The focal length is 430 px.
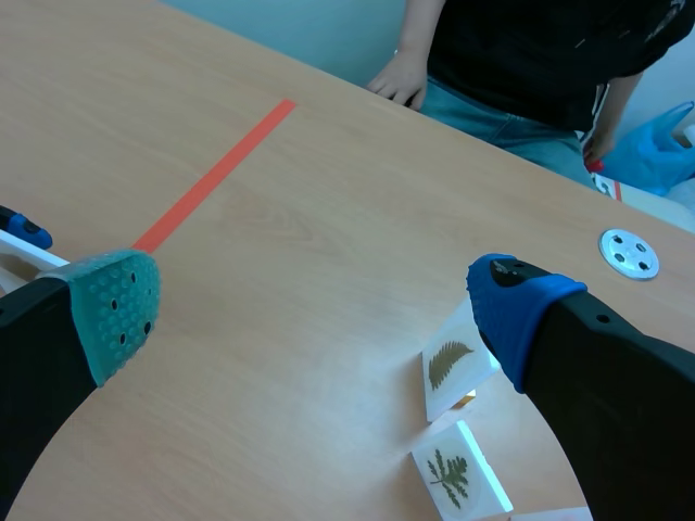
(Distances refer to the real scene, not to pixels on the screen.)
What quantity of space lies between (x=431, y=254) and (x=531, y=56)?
1.708 feet

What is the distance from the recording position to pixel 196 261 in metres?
0.399

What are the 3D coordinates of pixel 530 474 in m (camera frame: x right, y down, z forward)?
(0.144, 0.178, 0.345)

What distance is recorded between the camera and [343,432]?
336 millimetres

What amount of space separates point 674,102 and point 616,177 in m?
0.323

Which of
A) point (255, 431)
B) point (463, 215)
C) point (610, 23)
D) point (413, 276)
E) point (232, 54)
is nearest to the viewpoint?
point (255, 431)

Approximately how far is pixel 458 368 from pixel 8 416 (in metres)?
0.281

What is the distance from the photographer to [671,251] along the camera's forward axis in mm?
544

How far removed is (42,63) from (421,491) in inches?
24.84

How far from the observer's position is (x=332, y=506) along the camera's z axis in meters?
0.305

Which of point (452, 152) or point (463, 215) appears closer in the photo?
point (463, 215)

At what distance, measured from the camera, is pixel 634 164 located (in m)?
1.581

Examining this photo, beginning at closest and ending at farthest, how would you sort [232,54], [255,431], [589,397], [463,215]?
[589,397] → [255,431] → [463,215] → [232,54]

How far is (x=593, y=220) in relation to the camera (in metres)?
0.548

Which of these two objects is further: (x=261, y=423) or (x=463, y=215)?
(x=463, y=215)

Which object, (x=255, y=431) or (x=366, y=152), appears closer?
(x=255, y=431)

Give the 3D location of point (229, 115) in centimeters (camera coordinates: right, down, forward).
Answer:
(-15.5, -17.7, 52.4)

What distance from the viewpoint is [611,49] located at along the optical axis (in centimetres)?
73.0

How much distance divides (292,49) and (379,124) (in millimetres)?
648

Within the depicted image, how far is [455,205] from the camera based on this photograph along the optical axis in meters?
0.512

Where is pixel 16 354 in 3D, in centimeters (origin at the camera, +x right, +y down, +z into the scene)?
(-6.0, 1.7, 7.5)

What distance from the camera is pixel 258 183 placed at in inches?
18.47

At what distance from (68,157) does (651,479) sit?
52.6 centimetres
